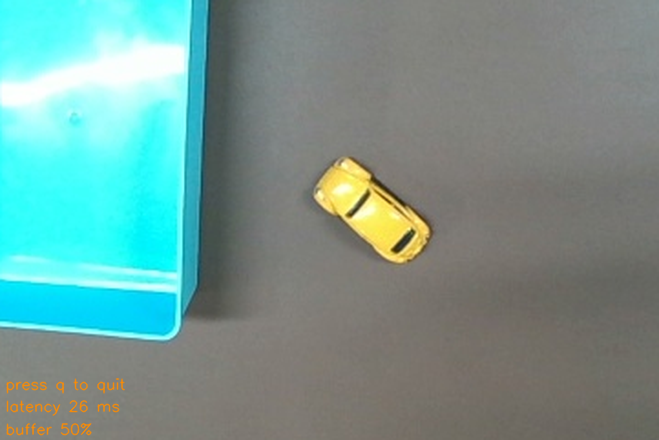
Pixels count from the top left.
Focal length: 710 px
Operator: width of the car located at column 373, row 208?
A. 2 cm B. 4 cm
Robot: B
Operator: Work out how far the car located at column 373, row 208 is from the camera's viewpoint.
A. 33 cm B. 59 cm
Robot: B
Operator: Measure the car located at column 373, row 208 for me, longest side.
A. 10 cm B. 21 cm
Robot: A
